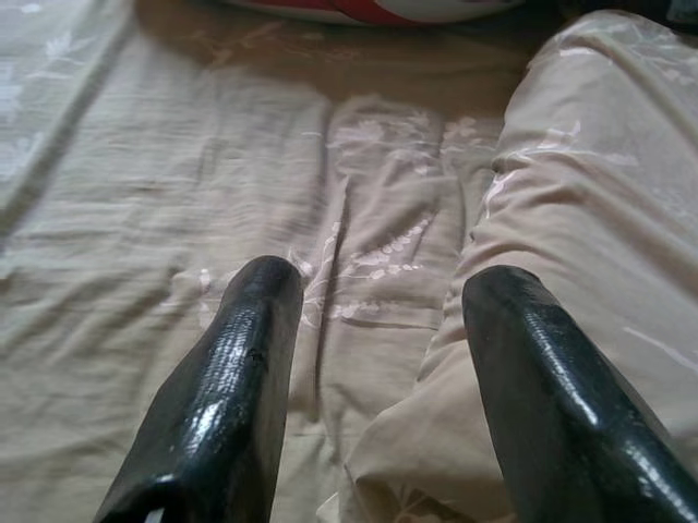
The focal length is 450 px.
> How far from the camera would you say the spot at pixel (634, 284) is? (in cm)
It's 29.3 centimetres away.
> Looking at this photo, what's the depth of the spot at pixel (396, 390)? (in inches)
Somewhere near 13.8 inches.
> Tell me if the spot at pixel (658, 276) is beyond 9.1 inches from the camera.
Yes
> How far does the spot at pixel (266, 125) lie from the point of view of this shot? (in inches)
I'd say 19.1 inches.
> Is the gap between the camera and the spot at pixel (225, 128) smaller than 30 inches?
Yes
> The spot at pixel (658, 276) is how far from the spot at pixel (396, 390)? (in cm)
My estimate is 20.6 centimetres.
